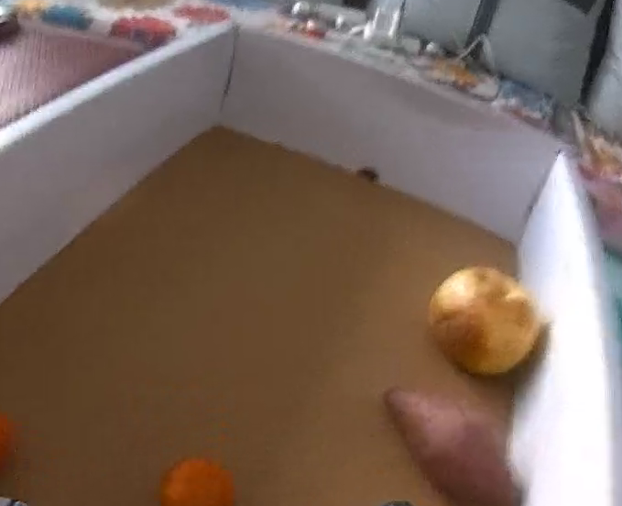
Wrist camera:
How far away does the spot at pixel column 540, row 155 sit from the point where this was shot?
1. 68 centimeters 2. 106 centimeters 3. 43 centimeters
3
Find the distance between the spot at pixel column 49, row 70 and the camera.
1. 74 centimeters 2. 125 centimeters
1
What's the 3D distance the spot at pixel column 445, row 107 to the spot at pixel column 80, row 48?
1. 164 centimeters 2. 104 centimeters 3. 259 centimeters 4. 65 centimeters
4
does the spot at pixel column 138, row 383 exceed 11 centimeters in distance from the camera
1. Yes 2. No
1
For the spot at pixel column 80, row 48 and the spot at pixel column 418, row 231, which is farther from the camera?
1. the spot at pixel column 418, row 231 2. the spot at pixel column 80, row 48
2
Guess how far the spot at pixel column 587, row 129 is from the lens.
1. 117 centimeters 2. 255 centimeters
1
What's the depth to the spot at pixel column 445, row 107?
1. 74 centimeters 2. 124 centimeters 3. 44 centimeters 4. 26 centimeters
3
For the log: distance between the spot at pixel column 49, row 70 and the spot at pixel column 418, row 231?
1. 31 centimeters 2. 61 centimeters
2
